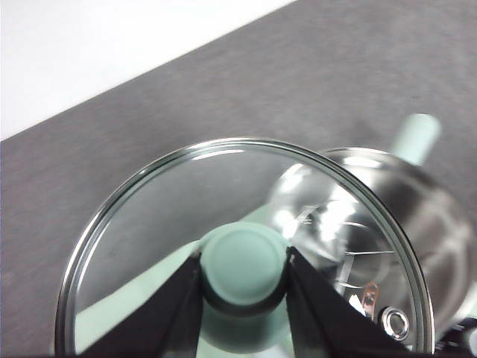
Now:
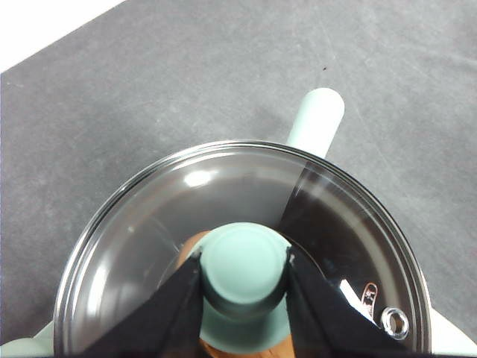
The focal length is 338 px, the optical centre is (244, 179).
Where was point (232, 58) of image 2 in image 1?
[338, 78]
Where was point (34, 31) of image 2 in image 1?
[190, 36]
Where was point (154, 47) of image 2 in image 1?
[277, 61]
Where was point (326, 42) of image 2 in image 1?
[420, 76]
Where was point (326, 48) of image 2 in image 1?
[420, 80]
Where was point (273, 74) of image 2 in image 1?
[372, 95]
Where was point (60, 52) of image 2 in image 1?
[205, 55]
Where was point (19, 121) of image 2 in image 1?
[174, 103]
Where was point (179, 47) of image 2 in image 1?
[297, 63]
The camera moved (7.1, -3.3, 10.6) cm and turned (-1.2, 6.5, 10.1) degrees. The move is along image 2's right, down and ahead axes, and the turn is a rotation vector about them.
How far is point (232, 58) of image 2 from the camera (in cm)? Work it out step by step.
In image 1: (338, 78)
Lens distortion: small
Without the rotation = (338, 78) rotated by (1.2, -6.5, -10.1) degrees = (279, 61)
Disparity in x = 279 - 232 = 47 px
Pixels from centre = 279 - 244 = 35 px
Depth = (focal length * move right - pixels from centre * move ahead) / disparity = (338 * 7.1 - 35 * 10.6) / 47 = (2399.8 - 371) / 47 = 2028.8 / 47 = 43.2 cm
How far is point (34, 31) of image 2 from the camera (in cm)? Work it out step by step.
In image 1: (190, 36)
Lens distortion: small
Without the rotation = (190, 36) rotated by (1.2, -6.5, -10.1) degrees = (123, 39)
Disparity in x = 123 - 34 = 89 px
Pixels from centre = 123 - 244 = -121 px
Depth = (focal length * move right - pixels from centre * move ahead) / disparity = (338 * 7.1 - (-121) * 10.6) / 89 = (2399.8 - (-1282.6)) / 89 = 3682.4 / 89 = 41.4 cm
